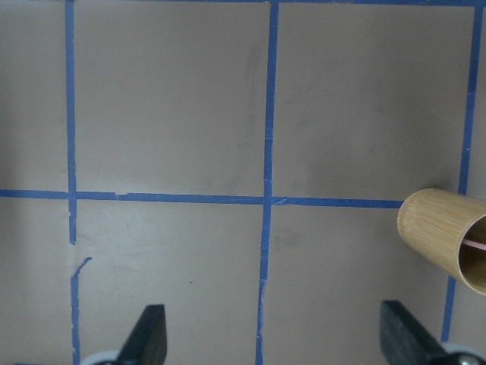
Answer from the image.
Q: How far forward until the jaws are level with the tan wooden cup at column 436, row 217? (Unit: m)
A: About 0.194 m along the axis.
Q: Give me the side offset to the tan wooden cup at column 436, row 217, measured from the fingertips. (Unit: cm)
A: Roughly 18.0 cm right for the tan wooden cup at column 436, row 217.
